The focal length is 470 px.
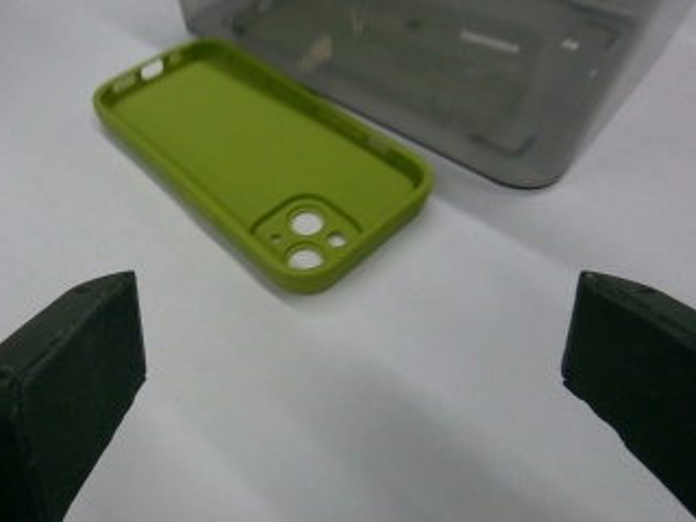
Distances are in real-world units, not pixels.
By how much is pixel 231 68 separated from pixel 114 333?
196mm

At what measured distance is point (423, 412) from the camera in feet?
0.464

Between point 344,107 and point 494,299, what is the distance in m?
0.115

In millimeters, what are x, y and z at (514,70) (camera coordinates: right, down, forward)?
(58, -67, 171)

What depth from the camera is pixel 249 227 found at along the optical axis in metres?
0.178

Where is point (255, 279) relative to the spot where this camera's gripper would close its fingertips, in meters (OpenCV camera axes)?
(-0.033, -0.002, 0.054)

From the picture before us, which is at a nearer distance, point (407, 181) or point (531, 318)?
point (531, 318)

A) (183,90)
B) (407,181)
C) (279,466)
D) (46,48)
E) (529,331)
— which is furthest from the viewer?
(46,48)

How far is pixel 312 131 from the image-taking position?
0.695ft

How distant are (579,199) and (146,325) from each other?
17.1 centimetres

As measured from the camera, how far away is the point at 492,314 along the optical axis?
0.532ft

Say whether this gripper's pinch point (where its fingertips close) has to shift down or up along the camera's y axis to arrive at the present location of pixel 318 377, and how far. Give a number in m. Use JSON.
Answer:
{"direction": "down", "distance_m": 0.028}

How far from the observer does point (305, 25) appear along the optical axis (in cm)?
20.8

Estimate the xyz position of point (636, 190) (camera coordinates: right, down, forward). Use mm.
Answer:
(115, -28, 198)

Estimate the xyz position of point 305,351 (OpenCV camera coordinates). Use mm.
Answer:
(-14, 29, 151)

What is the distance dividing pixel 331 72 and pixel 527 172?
0.316ft

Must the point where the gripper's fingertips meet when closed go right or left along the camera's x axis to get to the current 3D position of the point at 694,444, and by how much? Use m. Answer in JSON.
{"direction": "right", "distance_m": 0.051}

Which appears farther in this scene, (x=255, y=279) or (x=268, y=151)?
(x=268, y=151)

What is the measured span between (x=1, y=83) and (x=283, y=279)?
0.202 metres

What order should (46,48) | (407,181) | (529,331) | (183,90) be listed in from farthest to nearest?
(46,48)
(183,90)
(407,181)
(529,331)

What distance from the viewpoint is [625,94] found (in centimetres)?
22.4

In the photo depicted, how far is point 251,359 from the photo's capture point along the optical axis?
0.148 metres

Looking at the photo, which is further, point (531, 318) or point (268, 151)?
point (268, 151)

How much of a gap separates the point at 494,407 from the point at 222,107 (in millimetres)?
173

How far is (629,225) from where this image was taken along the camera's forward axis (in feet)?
0.614

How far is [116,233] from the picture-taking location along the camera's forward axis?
0.176 metres

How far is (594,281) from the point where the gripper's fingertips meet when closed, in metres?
0.051
